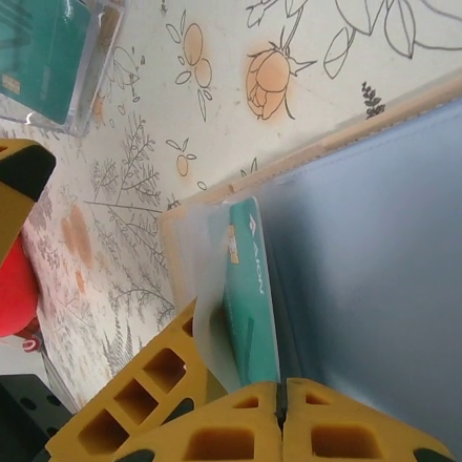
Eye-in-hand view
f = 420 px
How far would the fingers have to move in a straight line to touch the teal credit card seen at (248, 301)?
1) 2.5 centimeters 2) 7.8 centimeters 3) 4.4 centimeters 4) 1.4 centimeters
1)
